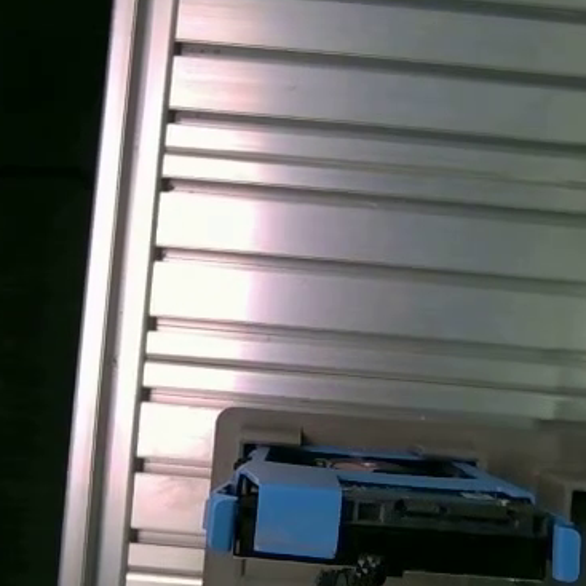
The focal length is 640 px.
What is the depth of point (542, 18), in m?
0.362
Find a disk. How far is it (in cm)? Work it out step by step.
Pixel: (391, 521)
Endpoints: (212, 496), (579, 530)
Size in the image = sqrt((579 - 212)^2 + (530 - 496)^2) = 369 px
Actual size: about 11.4 cm
Distance from the camera = focal length * actual size / size in the image = 640 * 11.4 / 369 = 19.8 cm
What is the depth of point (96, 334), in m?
0.356
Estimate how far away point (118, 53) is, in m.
0.361
